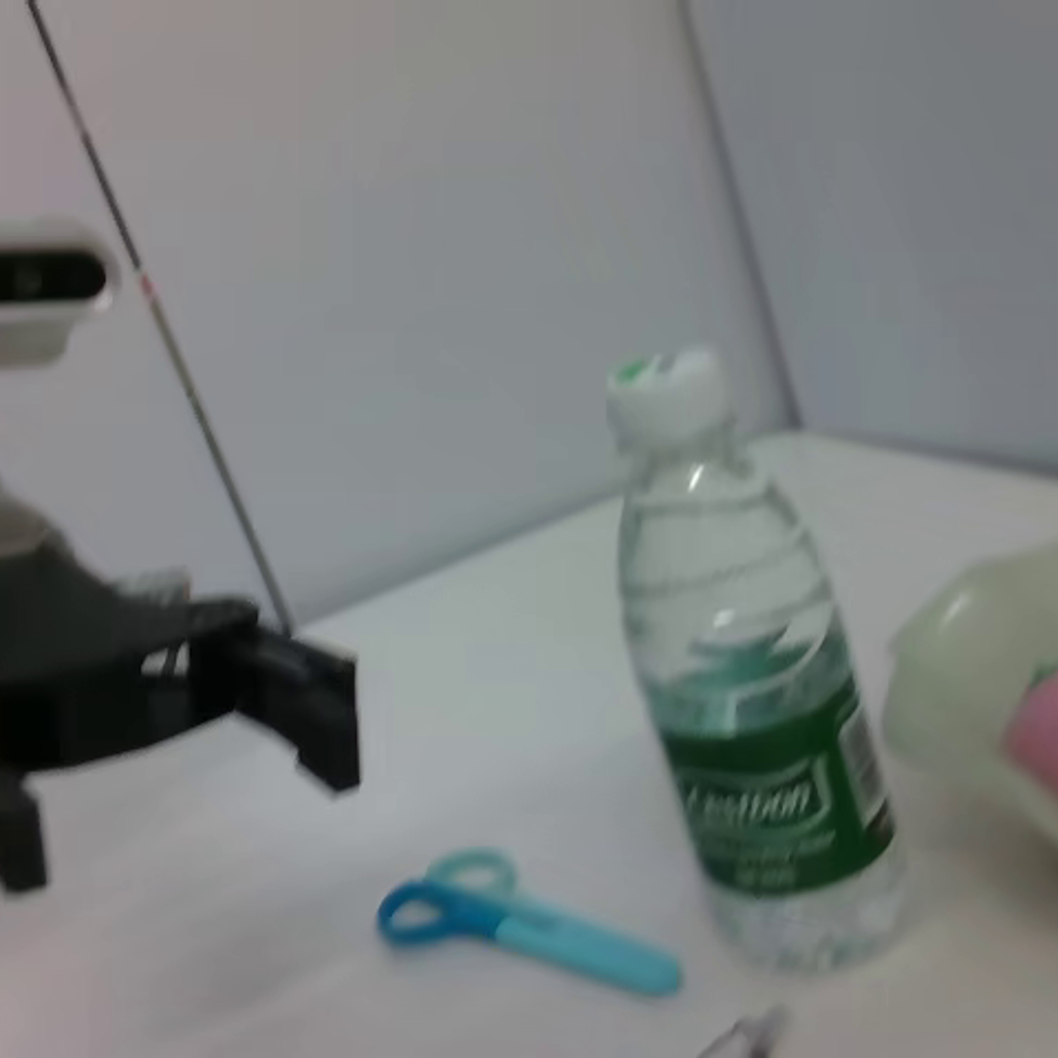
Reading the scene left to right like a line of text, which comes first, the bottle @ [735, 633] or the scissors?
The scissors.
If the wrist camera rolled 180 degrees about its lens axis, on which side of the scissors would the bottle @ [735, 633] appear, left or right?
Left.
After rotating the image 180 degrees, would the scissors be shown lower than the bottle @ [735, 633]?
No.
